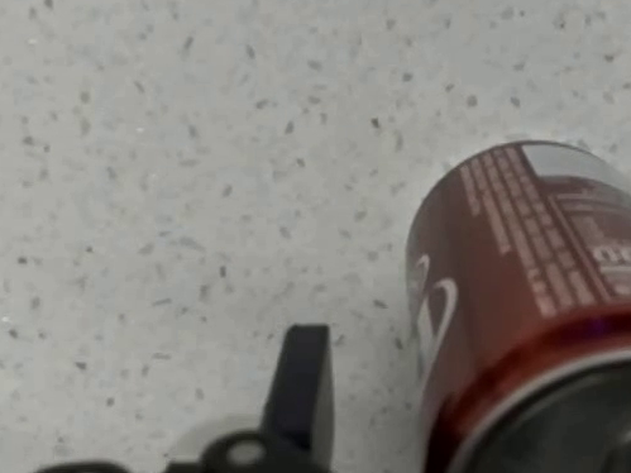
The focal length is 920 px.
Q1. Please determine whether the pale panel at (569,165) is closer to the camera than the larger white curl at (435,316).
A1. no

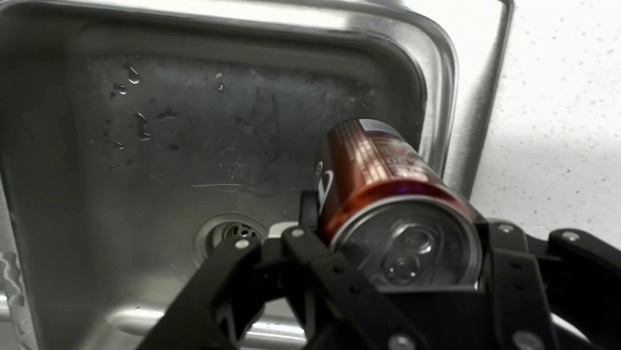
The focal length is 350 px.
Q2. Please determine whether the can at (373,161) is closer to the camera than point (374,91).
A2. yes

